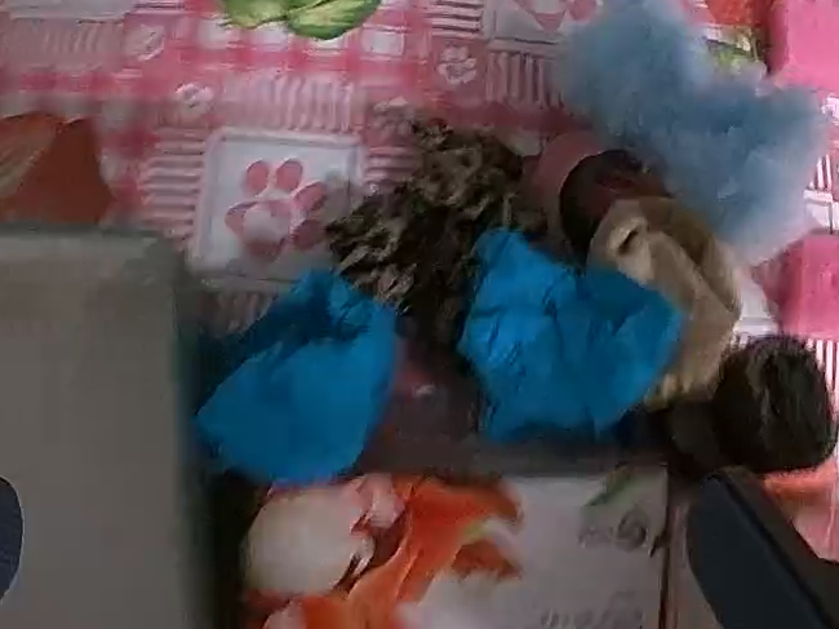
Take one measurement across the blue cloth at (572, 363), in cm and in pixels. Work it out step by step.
Real size ≈ 6.5 cm
Endpoints: (466, 322), (647, 392)
Apparent size = √((647 − 466)² + (392 − 322)²) = 194 px
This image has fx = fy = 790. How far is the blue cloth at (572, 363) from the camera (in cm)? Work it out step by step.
Distance = focal length × real size ÷ apparent size = 790 × 6.5 ÷ 194 = 26.5 cm
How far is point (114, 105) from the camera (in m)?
0.357
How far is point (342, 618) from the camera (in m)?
0.248
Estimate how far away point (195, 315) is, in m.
0.282
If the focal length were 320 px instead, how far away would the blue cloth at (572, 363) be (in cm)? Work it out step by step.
Distance = focal length × real size ÷ apparent size = 320 × 6.5 ÷ 194 = 10.7 cm
